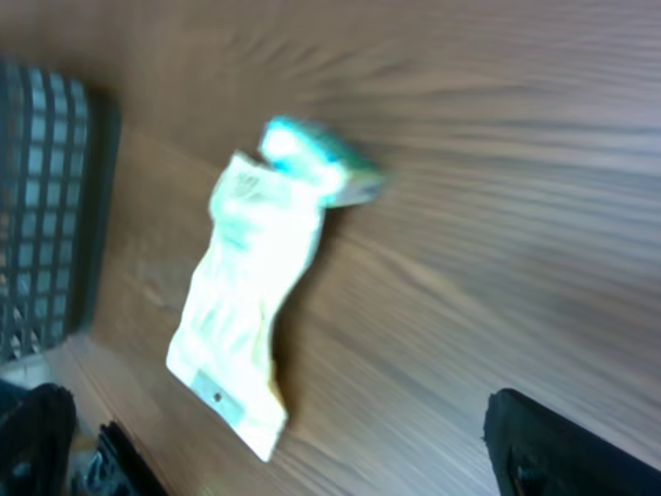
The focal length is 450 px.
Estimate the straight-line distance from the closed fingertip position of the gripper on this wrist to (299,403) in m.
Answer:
0.283

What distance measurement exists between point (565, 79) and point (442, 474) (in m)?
0.243

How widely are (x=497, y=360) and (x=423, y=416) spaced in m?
0.064

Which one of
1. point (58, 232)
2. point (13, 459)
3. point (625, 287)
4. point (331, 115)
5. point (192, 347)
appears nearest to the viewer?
point (13, 459)

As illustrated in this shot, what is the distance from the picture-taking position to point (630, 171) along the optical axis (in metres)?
0.230

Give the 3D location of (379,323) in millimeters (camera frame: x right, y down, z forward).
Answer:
(33, 52, 315)

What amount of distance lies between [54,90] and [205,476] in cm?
43.3

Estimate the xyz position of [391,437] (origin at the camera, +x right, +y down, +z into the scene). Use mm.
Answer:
(41, 130, 312)

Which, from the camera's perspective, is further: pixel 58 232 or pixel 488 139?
pixel 58 232

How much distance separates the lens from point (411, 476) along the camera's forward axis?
0.304 meters

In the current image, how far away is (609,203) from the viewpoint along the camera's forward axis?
235 millimetres

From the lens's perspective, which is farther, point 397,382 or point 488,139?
point 397,382

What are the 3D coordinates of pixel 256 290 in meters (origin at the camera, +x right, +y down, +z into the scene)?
(-0.057, 0.032, 0.339)

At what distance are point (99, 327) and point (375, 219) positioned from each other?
441 millimetres

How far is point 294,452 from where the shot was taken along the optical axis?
36.7cm

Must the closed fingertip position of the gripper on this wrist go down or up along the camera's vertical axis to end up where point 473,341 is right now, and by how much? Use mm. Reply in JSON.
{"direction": "down", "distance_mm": 21}

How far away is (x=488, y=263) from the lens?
0.889 ft

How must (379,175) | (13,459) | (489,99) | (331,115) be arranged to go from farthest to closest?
(331,115) > (379,175) > (489,99) > (13,459)

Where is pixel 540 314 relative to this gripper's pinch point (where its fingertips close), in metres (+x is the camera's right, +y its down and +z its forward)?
(0.123, 0.002, 0.160)

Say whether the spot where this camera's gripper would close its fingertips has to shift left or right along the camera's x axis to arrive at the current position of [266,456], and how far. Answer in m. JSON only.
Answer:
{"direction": "left", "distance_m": 0.042}

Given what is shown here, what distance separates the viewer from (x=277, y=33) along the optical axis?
14.30 inches

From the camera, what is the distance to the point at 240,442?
0.406 m

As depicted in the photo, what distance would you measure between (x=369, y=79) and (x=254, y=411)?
272mm

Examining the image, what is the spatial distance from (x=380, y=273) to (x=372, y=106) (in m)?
0.115

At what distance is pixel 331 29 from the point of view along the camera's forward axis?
0.331 m

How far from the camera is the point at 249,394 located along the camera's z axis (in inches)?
14.34

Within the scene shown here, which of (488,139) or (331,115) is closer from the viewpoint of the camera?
(488,139)
